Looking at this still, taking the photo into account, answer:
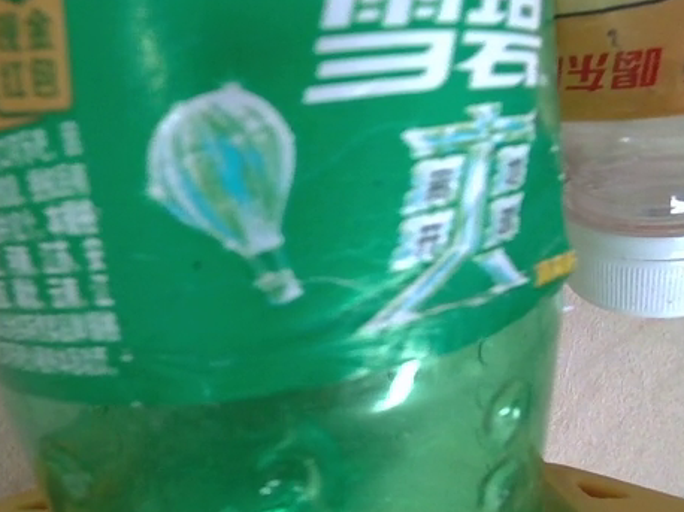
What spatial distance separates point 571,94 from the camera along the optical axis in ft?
0.25

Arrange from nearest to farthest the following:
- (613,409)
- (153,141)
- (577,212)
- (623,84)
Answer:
(153,141) < (623,84) < (577,212) < (613,409)

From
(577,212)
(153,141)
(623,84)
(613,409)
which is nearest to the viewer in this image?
(153,141)

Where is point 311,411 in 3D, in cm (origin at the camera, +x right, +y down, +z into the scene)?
(-0.3, 1.4, 5.2)

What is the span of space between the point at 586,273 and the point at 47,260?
3.45 inches

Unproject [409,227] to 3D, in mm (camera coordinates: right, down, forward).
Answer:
(6, -2, 52)

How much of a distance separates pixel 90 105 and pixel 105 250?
0.040 feet

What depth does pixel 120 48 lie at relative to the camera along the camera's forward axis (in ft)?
0.15

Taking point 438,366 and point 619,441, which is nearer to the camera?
point 438,366

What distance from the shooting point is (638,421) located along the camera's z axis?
134 millimetres

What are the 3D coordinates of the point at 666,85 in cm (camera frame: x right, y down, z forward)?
(3.8, -2.0, 7.1)

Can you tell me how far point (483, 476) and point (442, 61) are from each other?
0.04 metres

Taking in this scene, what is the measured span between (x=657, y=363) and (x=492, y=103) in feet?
0.34

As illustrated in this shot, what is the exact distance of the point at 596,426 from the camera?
0.13m

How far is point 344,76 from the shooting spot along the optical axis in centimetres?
4.8

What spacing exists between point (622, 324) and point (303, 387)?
0.10 meters

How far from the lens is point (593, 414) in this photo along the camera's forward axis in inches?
5.09

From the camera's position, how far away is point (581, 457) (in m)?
0.13

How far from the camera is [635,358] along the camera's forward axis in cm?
13.1

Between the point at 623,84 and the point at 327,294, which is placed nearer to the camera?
the point at 327,294

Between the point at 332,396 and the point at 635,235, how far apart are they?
6.5 cm

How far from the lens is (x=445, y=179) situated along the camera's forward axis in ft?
0.17

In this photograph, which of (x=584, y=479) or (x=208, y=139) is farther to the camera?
(x=584, y=479)
